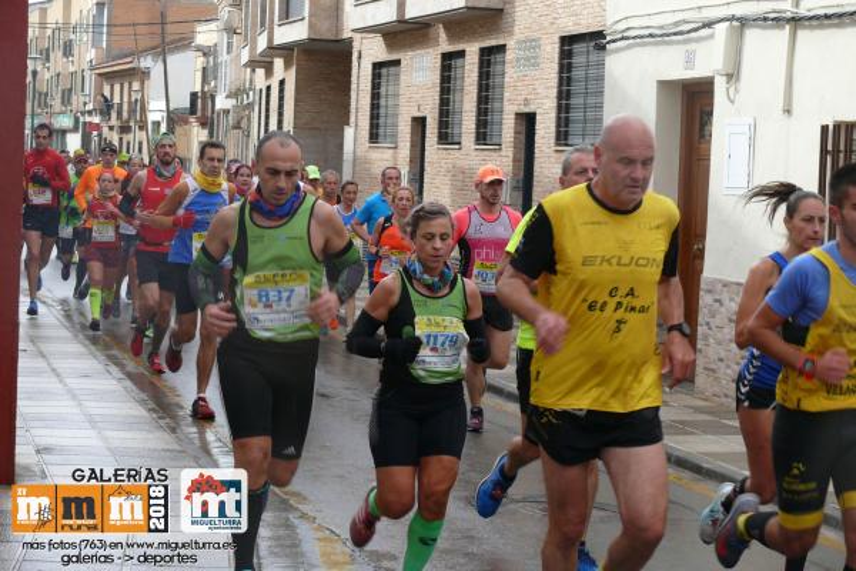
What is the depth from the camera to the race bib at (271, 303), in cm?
740.6
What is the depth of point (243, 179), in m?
16.781
